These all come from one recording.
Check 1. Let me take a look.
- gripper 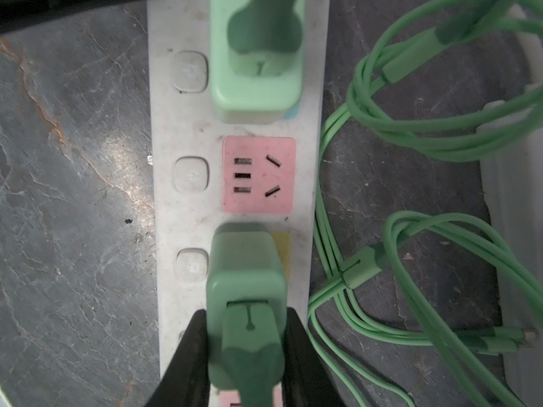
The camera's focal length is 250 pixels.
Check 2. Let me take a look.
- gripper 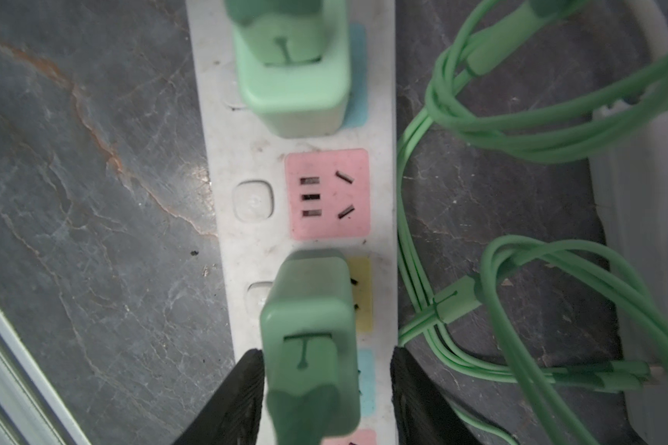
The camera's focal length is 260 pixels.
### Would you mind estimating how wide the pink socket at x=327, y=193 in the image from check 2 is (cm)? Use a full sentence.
The width across the pink socket at x=327, y=193 in the image from check 2 works out to 3 cm.

